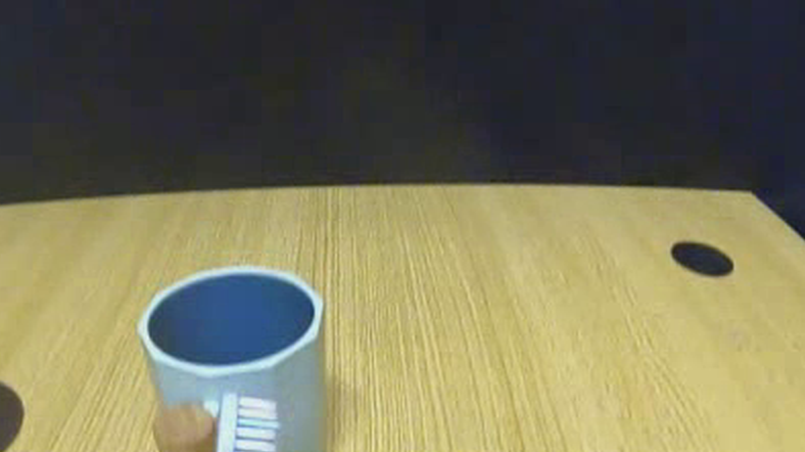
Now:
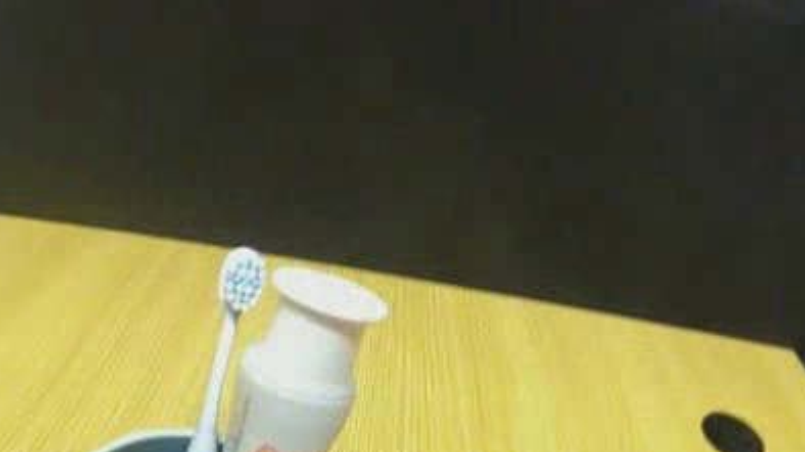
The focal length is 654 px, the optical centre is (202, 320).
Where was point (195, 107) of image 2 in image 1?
[185, 78]
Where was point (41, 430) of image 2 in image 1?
[120, 339]
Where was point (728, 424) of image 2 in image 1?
[695, 249]
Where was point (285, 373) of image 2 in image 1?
moved
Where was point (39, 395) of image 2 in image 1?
[113, 317]
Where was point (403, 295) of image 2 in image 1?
[392, 197]
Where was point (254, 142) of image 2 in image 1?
[239, 97]
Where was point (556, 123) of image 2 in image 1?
[477, 34]
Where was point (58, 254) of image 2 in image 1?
[97, 221]
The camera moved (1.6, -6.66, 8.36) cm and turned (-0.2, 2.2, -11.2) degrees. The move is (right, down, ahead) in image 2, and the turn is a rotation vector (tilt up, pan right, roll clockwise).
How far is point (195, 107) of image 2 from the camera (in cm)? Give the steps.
Match in image 1: (185, 78)
Lens distortion: too large to triangulate
Depth by eye ≈ 43.6 cm
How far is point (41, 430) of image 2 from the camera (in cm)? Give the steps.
Match in image 1: (120, 339)
Lens distortion: too large to triangulate
Depth by eye ≈ 34.1 cm
